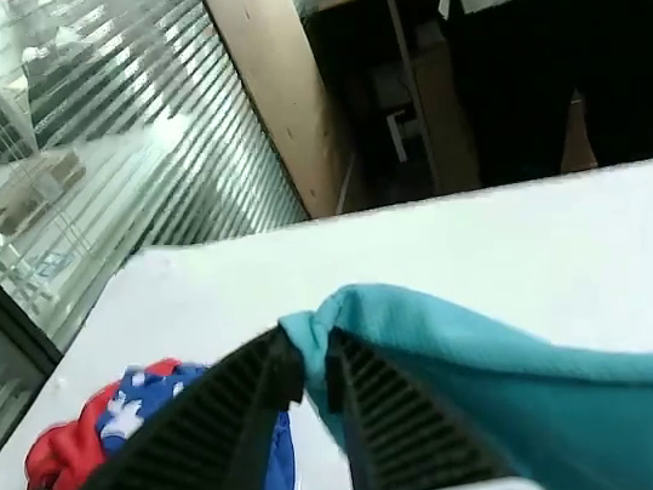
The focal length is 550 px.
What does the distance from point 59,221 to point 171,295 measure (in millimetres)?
347

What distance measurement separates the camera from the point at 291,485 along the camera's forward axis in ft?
1.323

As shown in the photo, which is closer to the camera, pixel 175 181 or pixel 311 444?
pixel 311 444

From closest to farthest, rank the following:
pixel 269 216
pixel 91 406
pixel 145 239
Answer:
pixel 91 406, pixel 145 239, pixel 269 216

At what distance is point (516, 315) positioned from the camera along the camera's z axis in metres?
0.462

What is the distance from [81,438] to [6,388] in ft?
1.233

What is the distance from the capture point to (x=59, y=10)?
0.945m

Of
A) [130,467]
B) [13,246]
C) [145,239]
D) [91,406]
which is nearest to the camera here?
[130,467]

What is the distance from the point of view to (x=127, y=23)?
1.103 m

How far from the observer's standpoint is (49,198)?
2.847ft

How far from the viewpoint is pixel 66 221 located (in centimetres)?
88.5

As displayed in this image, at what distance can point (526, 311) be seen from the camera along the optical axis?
46.2cm

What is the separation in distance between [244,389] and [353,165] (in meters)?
1.972

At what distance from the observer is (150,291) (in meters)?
0.661

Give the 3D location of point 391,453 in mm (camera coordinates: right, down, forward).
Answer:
(11, 34, 89)

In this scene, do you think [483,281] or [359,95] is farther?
[359,95]

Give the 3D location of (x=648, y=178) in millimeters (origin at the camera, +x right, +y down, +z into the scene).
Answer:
(319, -65, 539)

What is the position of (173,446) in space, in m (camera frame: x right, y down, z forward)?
(-0.025, 0.033, 0.091)

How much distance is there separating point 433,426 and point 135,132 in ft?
3.566

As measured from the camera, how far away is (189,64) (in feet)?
4.177

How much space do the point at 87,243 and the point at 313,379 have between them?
88.0 cm

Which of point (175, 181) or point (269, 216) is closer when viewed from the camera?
point (175, 181)

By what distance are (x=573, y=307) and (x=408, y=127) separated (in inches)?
70.98
